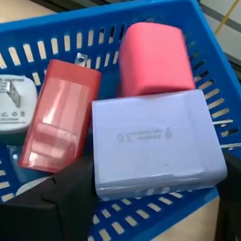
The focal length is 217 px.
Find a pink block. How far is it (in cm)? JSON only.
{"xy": [154, 61], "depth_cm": 10.1}
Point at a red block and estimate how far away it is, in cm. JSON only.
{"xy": [57, 114], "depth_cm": 9.8}
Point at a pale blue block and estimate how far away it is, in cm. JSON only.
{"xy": [154, 150], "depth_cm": 8.6}
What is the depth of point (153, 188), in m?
0.083
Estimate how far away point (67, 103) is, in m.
0.101
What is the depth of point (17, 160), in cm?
12.7
